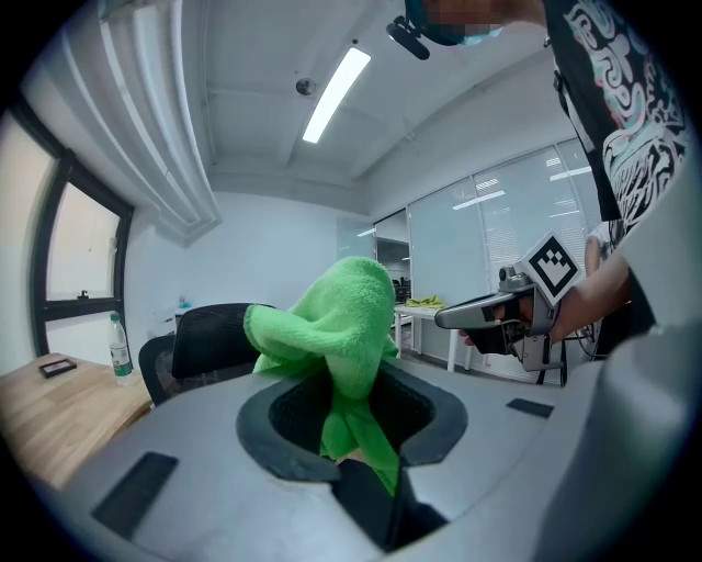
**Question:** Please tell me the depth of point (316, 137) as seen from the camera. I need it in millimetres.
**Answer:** 1720 mm or so.

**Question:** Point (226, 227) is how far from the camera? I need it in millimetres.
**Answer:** The camera is 2116 mm from point (226, 227).

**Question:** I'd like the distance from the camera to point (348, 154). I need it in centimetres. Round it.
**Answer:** 276 cm from the camera.

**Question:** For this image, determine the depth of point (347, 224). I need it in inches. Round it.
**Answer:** 126 in from the camera.

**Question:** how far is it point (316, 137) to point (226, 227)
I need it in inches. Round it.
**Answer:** ~72 in

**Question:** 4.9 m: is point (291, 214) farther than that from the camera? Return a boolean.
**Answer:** False

